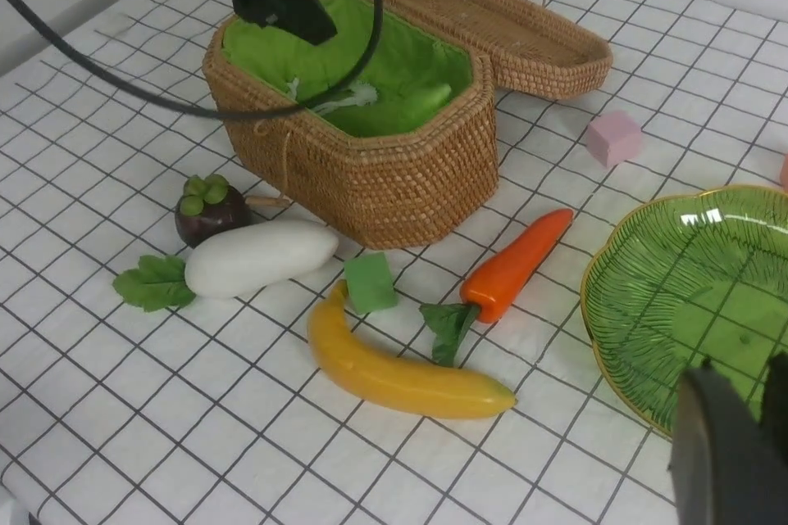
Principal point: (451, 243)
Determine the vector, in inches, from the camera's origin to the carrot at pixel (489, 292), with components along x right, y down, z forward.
(1.1, 1.5, 22.9)
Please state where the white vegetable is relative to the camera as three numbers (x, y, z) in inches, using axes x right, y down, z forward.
(-6.4, 0.4, 24.4)
